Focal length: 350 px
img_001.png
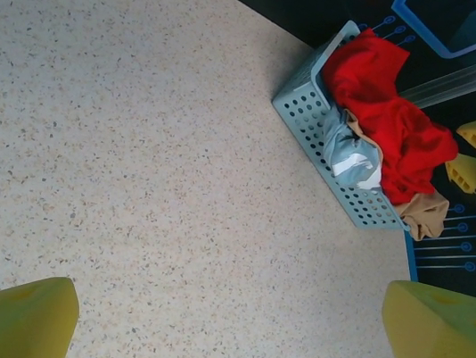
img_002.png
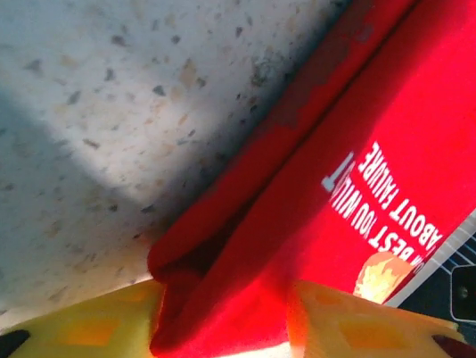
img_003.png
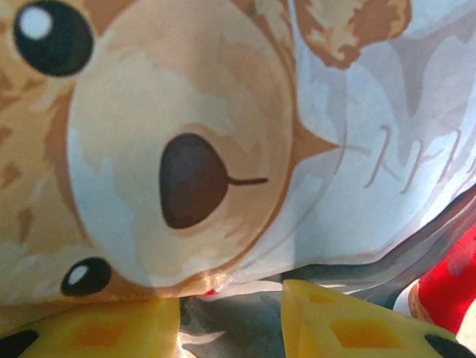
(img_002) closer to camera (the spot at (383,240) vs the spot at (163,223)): spot at (163,223)
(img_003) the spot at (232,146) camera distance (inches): 2.6
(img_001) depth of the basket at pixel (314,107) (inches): 18.7
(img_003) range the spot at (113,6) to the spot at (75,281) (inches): 1.9
